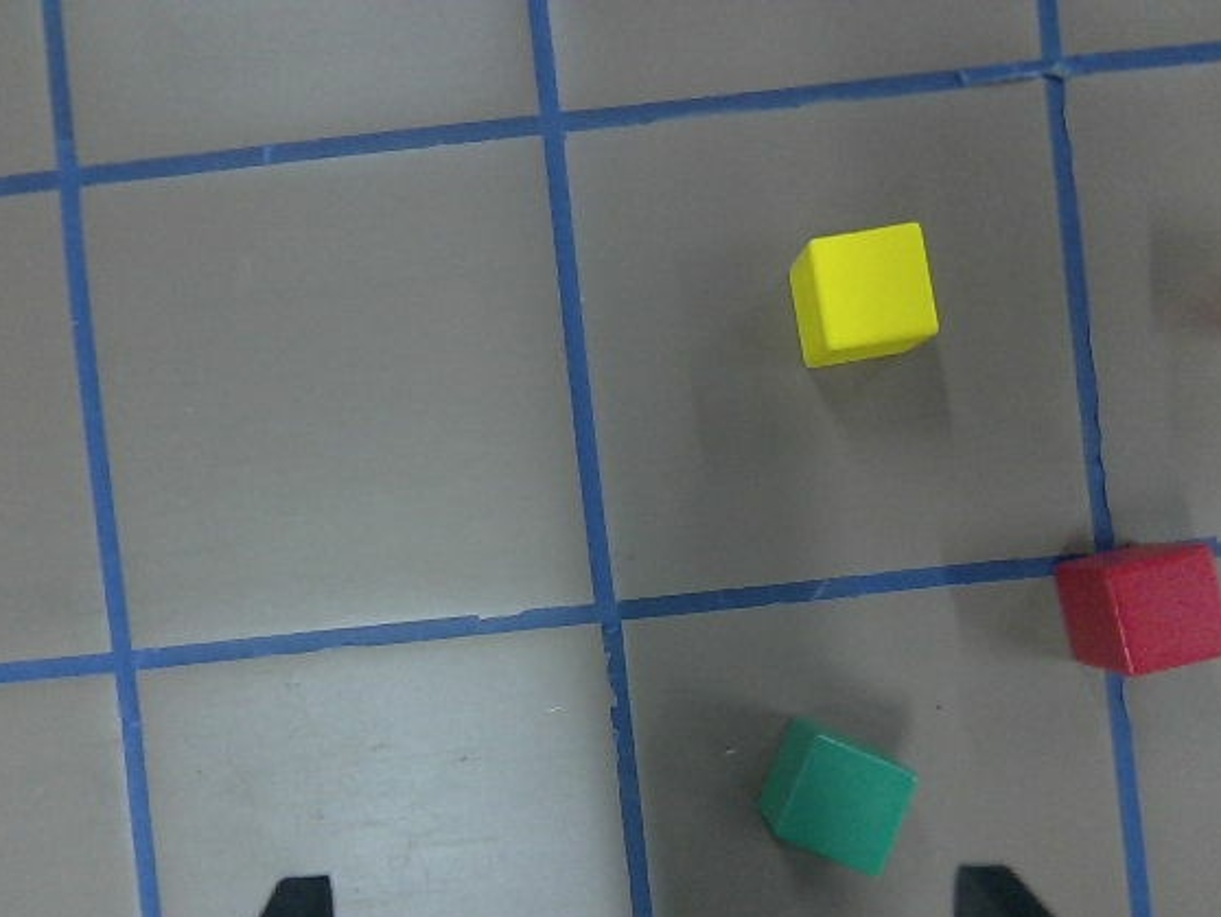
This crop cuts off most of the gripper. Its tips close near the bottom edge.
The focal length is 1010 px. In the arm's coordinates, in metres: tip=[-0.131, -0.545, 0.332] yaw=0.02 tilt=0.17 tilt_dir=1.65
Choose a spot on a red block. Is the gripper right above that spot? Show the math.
Red block: at (1143, 607)
Going straight down, the gripper lands at: (598, 682)
Error right in the picture ≈ 0.237 m
Error up in the picture ≈ 0.033 m
Picture right, in the arm's axes = (cos(yaw), sin(yaw)) = (cos(0.02), sin(0.02)) = (1.000, 0.020)
Picture up, in the arm's axes = (-sin(yaw), cos(yaw)) = (-0.020, 1.000)
Move = error right × picture right + error up × picture up = 0.237 × (1.000, 0.020) + 0.033 × (-0.020, 1.000) = (0.236, 0.038) m
Goal = tip + move = (-0.131, -0.545) + (0.236, 0.038) = (0.105, -0.507) m
Length of the move = √(0.236² + 0.038²) = 0.239 m
Lined up (within 0.02 m)? 0.239 ≥ 0.02, so no
